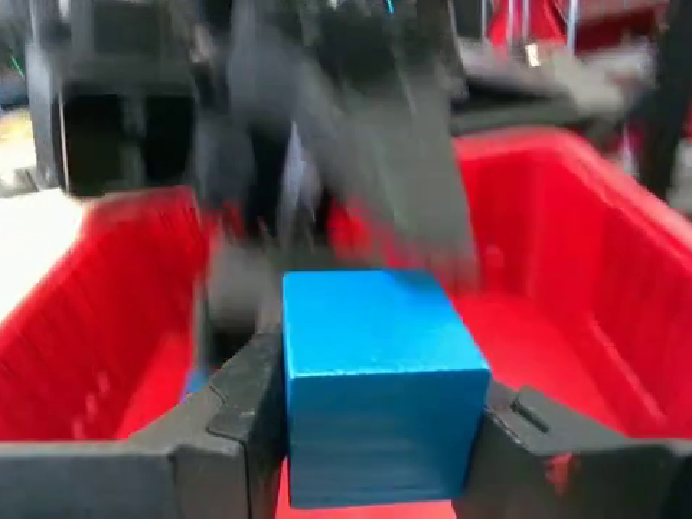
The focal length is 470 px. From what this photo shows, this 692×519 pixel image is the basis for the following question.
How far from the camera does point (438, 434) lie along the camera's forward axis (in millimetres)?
75

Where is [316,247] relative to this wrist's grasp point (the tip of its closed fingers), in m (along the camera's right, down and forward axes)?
(-0.010, -0.024, 0.037)

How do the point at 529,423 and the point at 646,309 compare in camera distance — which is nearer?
the point at 529,423

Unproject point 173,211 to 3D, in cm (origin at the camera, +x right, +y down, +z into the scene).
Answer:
(-20.9, -5.9, 55.1)

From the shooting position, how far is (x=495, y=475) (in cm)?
6.8

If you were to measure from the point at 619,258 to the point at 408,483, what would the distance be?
40.6cm

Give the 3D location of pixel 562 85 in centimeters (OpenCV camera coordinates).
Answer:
(47.9, -38.6, 108.0)

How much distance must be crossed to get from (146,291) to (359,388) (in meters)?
0.58

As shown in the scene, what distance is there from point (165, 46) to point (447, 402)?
13.7cm

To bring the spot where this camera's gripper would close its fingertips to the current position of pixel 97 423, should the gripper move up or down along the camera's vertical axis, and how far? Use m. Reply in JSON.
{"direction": "down", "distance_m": 0.152}

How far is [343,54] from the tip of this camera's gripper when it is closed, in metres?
0.07

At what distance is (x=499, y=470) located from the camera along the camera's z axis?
0.07 m

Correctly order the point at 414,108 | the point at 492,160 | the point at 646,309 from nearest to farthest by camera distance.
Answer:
the point at 414,108, the point at 646,309, the point at 492,160

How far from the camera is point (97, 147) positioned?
144mm

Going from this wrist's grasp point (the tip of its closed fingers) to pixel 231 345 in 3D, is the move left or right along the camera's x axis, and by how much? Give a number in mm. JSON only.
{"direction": "left", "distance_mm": 49}

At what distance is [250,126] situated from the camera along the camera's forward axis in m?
0.14

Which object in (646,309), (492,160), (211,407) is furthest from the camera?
(492,160)

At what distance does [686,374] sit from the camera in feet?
1.14

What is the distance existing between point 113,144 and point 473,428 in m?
0.14

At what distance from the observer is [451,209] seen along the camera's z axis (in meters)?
0.09

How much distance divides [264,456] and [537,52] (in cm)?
153.2

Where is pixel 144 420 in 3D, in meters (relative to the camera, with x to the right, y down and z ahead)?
(-0.230, 0.184, 0.513)

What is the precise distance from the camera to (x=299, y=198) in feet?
0.52

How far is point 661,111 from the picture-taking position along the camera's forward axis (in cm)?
55.2

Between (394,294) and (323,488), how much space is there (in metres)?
0.04

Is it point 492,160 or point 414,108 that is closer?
point 414,108
